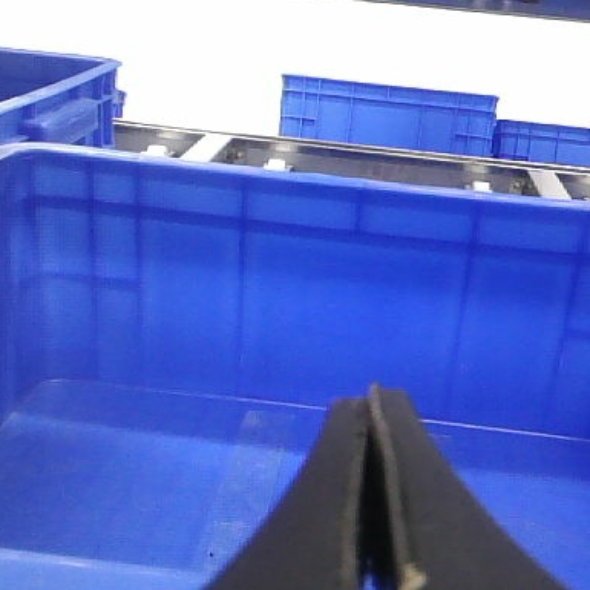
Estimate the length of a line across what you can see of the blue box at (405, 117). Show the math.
Physical size ≈ 42.4 cm
Endpoints: (282, 105), (494, 127)
Size in the image = √((494 − 282)² + (127 − 105)²) = 213 px
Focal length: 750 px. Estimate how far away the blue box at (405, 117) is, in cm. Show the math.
Depth = focal length × physical size ÷ size in the image = 750 × 42.4 ÷ 213 = 149.3 cm
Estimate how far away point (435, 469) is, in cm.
8.9
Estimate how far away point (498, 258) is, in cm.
45.4
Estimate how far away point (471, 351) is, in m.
0.48
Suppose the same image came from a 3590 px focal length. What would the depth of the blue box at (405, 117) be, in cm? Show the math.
Depth = focal length × physical size ÷ size in the image = 3590 × 42.4 ÷ 213 = 714.6 cm
